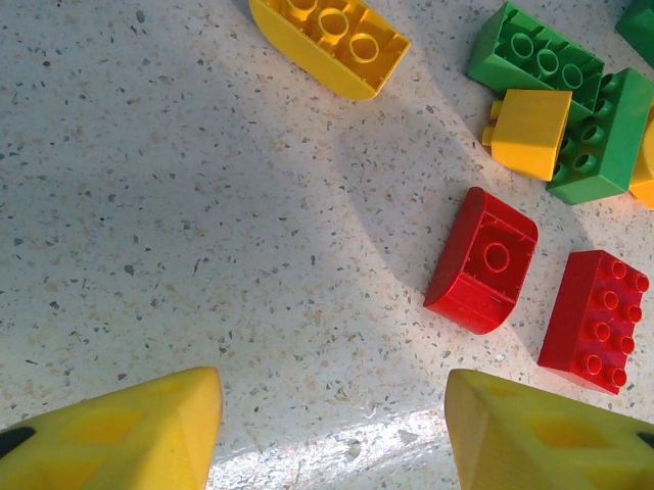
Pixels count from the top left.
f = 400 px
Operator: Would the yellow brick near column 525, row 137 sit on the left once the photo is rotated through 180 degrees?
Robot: yes
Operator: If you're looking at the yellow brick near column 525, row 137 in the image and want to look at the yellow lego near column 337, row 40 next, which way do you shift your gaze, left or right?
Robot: left
